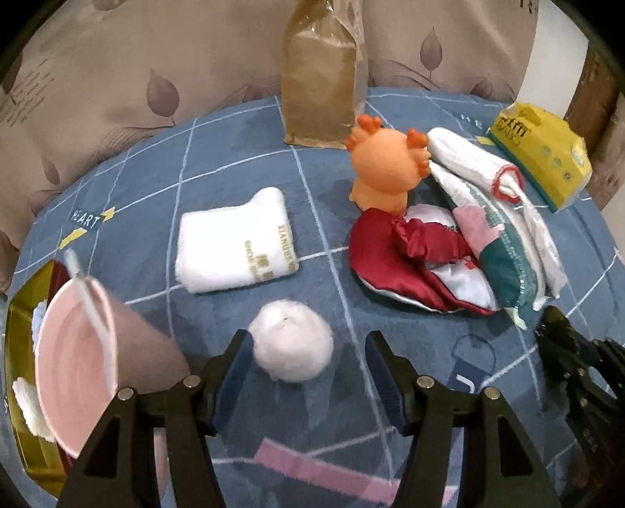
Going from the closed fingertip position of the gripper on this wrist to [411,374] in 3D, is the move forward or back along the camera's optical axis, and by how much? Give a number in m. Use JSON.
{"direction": "back", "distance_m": 0.052}

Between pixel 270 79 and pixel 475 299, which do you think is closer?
pixel 475 299

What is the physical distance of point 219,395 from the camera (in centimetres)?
7.0

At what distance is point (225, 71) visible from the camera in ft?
0.801

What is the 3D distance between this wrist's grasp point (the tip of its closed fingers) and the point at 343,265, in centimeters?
5.6

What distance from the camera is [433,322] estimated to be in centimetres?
14.1

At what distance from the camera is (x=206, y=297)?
157 millimetres

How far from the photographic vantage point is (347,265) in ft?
0.537

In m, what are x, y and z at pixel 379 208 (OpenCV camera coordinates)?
(0.051, -0.044, 0.166)

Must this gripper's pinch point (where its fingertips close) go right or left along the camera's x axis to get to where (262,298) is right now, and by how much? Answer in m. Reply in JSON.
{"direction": "left", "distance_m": 0.030}

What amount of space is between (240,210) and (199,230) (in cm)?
3.2

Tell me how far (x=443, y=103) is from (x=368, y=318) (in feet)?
1.255

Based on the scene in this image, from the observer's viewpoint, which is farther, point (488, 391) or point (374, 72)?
point (374, 72)

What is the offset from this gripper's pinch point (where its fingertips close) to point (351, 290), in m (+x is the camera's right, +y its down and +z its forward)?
(0.028, -0.021, 0.025)

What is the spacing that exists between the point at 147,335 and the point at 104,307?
3.0 centimetres

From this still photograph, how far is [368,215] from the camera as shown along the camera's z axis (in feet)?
0.509

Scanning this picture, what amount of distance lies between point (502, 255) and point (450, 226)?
1.86 inches

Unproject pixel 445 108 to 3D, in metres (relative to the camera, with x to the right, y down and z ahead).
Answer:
(0.219, -0.255, 0.271)

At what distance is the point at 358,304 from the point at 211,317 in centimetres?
9.8

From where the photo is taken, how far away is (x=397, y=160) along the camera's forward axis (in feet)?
0.416

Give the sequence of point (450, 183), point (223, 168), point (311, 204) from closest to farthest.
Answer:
point (450, 183)
point (311, 204)
point (223, 168)

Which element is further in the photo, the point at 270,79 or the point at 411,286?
the point at 270,79

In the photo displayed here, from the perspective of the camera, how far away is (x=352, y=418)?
0.389 ft

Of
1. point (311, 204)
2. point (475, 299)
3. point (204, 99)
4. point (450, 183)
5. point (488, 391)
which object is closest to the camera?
point (488, 391)

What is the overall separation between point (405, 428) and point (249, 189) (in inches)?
8.16

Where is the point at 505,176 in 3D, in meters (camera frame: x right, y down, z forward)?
(0.148, -0.069, 0.125)

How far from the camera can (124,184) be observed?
235 mm
